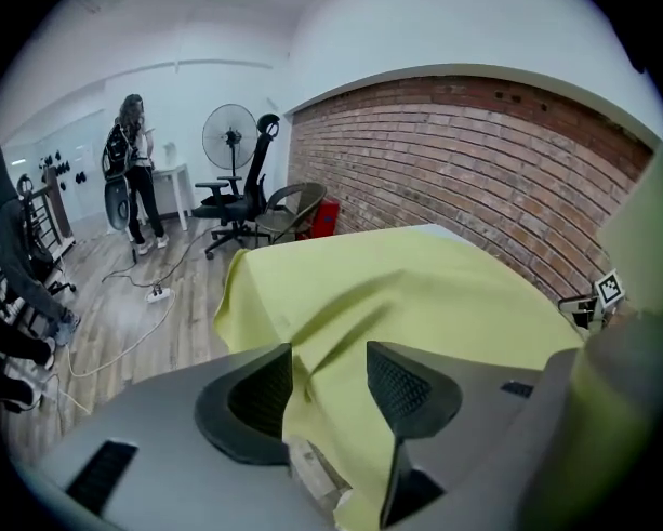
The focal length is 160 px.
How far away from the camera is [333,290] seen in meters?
0.15

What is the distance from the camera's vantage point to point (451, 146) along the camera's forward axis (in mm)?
562

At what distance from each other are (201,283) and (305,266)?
51.74 inches

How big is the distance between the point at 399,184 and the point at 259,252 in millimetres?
929

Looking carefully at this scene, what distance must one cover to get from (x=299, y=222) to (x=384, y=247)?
3.070ft

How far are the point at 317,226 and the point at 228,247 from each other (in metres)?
0.91

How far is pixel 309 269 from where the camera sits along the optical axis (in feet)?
0.56

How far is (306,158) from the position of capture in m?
1.71

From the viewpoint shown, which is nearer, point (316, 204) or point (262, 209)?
point (316, 204)

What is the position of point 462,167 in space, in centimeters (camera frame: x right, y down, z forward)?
(58.8, -44.3, 55.5)

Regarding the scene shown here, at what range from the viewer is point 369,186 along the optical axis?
3.454 feet

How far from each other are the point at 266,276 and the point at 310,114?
2140mm

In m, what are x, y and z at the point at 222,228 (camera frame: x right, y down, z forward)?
(-1.178, -0.397, 1.557)

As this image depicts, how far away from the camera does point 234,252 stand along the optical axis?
1404 mm

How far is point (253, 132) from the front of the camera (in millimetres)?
1580

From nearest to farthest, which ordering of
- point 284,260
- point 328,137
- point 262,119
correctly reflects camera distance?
1. point 284,260
2. point 262,119
3. point 328,137

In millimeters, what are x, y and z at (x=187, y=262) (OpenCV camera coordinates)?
(-1307, -29, 1209)

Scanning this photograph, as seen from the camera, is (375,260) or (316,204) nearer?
(375,260)

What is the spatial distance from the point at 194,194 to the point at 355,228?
2.33 metres

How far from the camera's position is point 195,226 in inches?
67.52

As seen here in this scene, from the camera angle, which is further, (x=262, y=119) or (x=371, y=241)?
(x=262, y=119)

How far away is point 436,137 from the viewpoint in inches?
23.78

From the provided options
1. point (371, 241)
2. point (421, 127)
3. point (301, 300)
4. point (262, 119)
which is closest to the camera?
point (301, 300)
